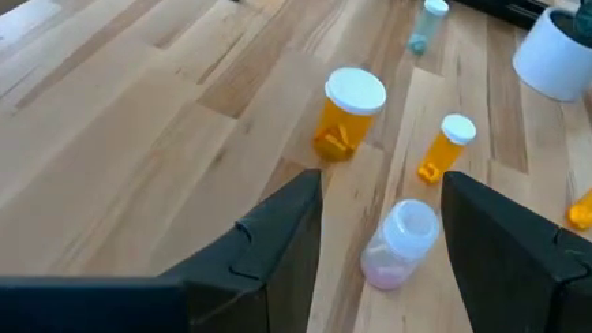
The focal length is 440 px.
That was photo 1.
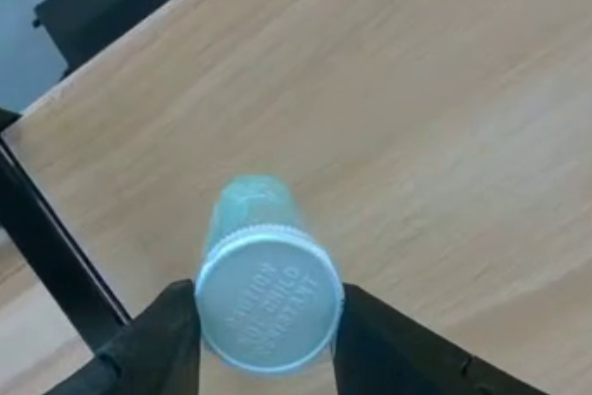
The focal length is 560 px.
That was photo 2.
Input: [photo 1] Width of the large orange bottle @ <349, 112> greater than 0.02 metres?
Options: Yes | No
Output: Yes
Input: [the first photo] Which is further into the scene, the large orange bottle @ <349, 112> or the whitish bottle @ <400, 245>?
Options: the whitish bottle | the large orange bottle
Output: the large orange bottle
